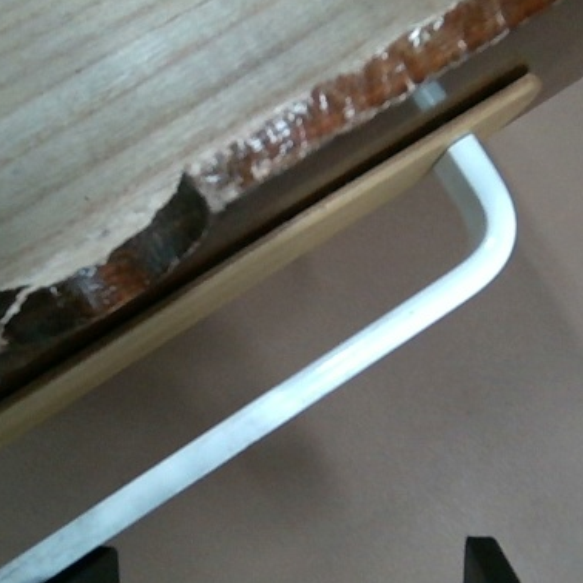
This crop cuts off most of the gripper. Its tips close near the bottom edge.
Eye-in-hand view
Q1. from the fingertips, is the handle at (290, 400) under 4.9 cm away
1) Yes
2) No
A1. 2

